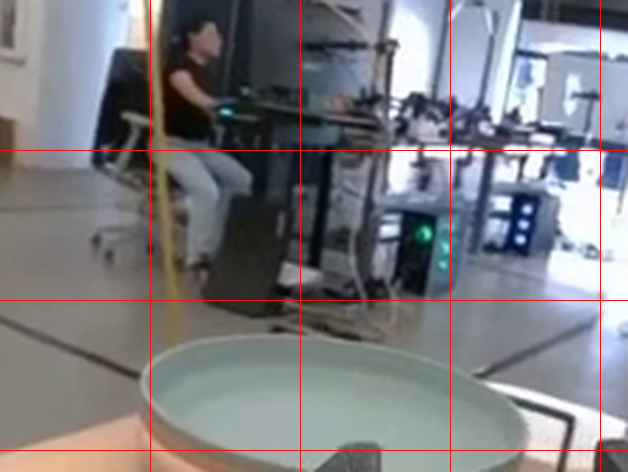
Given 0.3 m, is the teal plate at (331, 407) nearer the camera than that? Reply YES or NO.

NO

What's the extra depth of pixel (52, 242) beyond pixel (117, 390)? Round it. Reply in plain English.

Around 1.9 m, I think.

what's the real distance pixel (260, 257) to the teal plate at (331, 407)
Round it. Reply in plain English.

3.6 m

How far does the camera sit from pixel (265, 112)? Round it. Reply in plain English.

It's 4.2 m away.

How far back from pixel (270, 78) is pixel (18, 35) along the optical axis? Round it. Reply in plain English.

Close to 1.8 m.

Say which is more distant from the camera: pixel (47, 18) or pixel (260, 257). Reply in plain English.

Pixel (47, 18) lies farther out.

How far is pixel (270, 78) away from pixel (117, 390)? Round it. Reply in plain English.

Looks like 1.7 m.

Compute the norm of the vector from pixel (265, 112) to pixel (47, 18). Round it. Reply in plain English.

I get 2.4 m.

